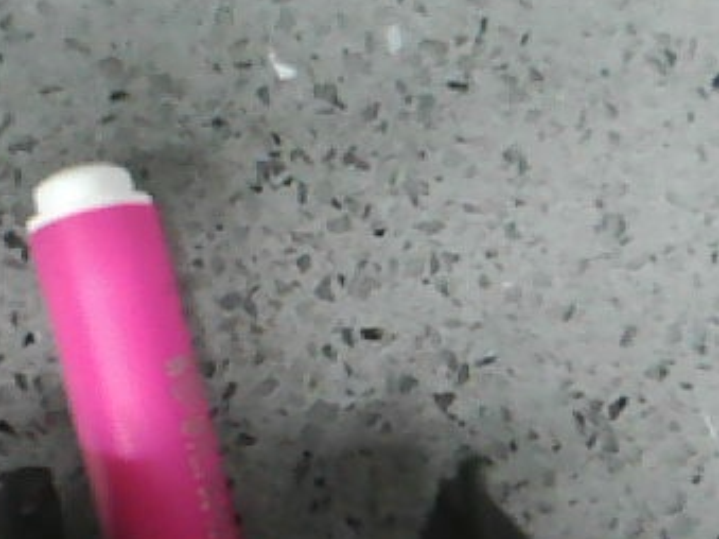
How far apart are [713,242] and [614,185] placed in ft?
0.05

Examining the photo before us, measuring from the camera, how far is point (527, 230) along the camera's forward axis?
142 millimetres

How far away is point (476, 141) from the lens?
0.466 ft

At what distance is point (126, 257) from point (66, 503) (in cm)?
3.3

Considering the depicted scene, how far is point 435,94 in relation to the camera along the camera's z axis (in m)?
0.14

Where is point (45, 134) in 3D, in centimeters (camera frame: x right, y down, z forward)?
(-4.0, -1.7, 13.0)

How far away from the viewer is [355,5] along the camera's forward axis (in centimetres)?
14.0

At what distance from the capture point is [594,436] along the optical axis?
141mm

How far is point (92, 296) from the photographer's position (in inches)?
4.53

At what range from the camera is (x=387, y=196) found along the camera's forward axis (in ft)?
0.46

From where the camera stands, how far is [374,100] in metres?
0.14

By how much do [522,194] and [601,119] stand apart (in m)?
0.01

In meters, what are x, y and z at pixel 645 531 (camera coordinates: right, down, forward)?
(0.037, 0.034, 0.141)

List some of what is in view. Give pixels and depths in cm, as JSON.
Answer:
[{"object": "pen", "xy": [145, 491], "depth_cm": 11.5}]

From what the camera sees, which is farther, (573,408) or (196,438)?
(573,408)

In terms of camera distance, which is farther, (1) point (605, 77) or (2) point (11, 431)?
(1) point (605, 77)
